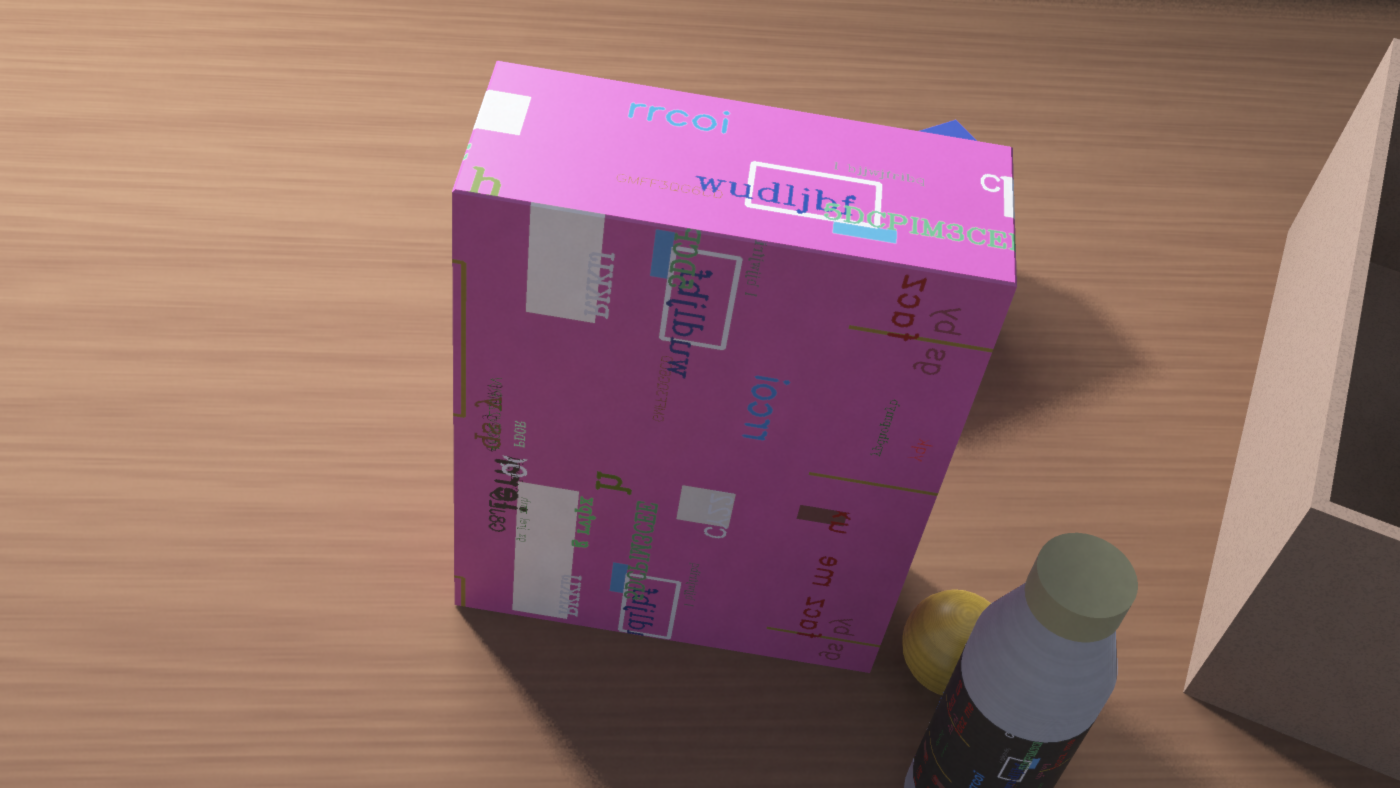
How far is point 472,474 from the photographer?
1.713 ft

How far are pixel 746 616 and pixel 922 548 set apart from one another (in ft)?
0.321

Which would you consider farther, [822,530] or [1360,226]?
[1360,226]

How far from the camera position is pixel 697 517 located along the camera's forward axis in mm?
525

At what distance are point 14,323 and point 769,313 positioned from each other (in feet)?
1.214

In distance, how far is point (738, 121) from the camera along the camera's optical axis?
46.2 centimetres

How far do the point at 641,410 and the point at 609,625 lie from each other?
0.126 m

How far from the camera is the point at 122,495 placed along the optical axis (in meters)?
0.599

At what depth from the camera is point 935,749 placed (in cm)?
51.7

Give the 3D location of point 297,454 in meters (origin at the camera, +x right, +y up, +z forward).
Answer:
(-0.163, -0.024, 0.622)

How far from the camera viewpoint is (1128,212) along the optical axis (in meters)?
0.784

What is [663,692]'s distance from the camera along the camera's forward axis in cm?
57.0

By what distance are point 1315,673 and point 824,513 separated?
0.198 m

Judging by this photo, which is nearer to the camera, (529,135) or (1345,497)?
(529,135)

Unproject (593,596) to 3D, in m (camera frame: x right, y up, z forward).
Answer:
(-0.039, -0.075, 0.568)

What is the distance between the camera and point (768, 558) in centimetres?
53.8

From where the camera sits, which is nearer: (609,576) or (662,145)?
(662,145)
